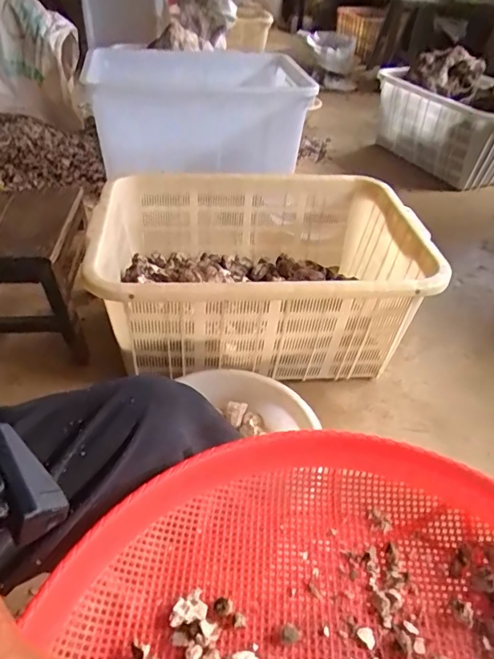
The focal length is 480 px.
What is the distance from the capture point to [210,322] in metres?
0.82

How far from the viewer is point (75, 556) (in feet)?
1.23

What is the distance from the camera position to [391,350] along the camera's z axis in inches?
37.12

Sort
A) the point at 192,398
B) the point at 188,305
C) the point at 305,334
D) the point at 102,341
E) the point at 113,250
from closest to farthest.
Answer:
the point at 192,398 < the point at 188,305 < the point at 305,334 < the point at 113,250 < the point at 102,341

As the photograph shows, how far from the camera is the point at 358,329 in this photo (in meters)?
0.88

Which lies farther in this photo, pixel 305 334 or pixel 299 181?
pixel 299 181

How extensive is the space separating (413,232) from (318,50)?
2026 mm

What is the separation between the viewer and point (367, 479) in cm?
49.4

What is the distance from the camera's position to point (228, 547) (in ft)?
1.47

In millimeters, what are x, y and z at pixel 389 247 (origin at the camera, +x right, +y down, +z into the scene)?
(301, -174, 1008)

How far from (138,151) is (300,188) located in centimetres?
77.9

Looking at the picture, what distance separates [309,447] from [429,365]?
669 millimetres

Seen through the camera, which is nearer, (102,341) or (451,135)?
(102,341)

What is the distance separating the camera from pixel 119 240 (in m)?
1.06

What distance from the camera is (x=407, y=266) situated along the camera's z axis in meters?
0.96

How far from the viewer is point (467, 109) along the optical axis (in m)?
1.55

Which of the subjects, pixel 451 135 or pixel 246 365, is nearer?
pixel 246 365

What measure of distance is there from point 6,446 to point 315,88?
1.36 meters

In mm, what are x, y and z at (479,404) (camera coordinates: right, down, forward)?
(475, 153, 973)

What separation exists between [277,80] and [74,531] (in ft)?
5.38

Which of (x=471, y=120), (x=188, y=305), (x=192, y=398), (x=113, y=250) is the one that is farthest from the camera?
(x=471, y=120)

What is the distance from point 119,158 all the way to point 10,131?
1.320ft

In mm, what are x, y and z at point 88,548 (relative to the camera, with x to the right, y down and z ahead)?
(-127, 176, 382)
